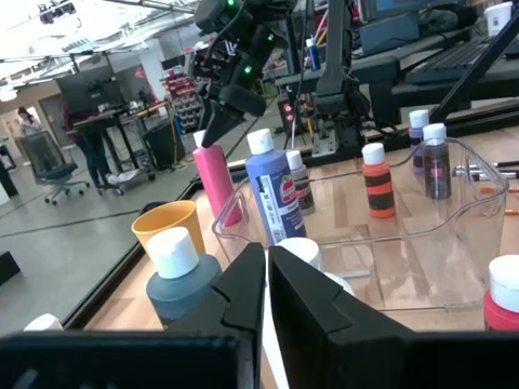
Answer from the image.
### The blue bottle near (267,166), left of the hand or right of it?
right

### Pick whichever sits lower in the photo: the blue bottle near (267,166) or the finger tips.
the finger tips

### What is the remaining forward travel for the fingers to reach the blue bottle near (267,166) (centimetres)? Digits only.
26.0

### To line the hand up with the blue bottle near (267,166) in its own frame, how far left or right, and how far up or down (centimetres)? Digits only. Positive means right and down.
[2.5, 3.9]

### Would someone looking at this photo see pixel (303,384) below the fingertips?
yes

